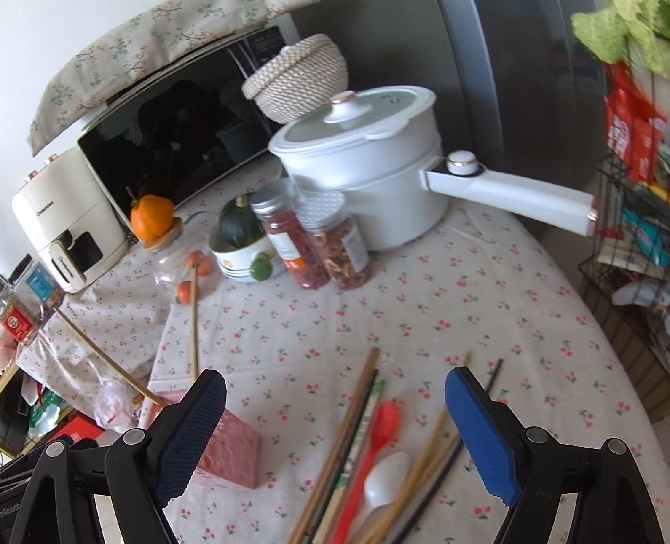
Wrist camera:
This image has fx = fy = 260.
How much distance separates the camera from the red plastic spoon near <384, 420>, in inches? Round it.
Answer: about 10 in
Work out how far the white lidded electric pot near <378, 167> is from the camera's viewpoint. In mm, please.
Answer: about 343 mm
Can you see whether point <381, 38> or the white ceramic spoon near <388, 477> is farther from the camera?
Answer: point <381, 38>
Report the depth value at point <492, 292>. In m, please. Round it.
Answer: about 0.33 m
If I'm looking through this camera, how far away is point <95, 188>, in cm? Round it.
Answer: about 53 cm
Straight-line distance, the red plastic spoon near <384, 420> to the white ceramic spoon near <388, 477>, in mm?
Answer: about 58 mm
